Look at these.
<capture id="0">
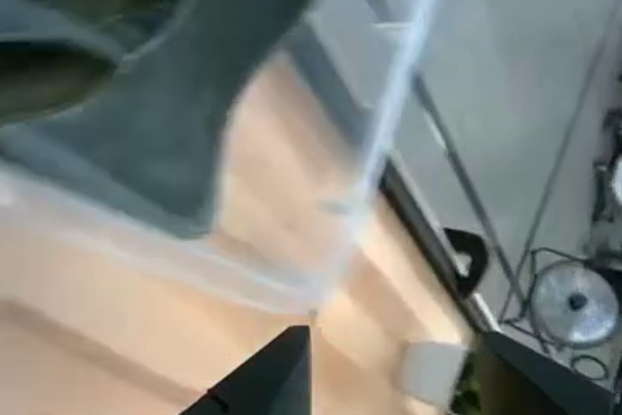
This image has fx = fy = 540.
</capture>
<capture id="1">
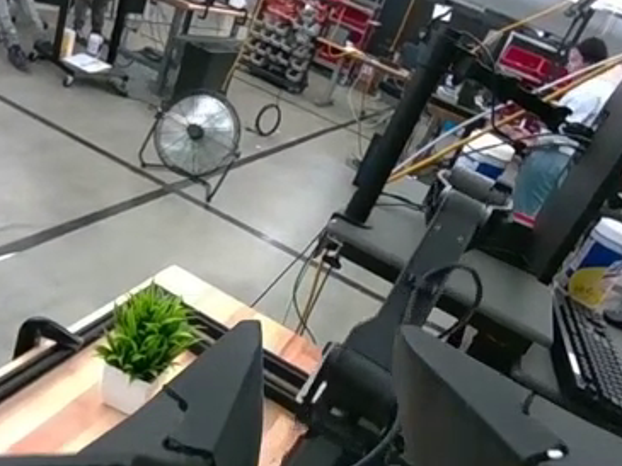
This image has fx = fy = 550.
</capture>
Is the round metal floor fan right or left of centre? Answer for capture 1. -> Left.
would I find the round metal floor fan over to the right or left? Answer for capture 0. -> Right.
